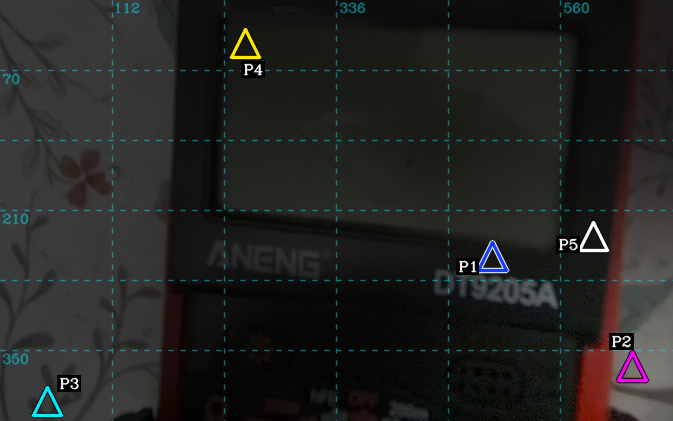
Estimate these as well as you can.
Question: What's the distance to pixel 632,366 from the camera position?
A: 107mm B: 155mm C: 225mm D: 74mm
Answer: A

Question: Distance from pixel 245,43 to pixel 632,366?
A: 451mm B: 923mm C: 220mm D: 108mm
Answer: D

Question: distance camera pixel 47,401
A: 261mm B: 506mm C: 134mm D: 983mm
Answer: C

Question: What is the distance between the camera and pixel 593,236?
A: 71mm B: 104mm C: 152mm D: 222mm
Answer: A

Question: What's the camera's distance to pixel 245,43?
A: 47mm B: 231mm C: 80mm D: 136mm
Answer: C

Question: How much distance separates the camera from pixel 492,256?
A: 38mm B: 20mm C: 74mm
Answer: C

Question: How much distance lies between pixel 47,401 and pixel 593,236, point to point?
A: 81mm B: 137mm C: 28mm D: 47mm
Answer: B

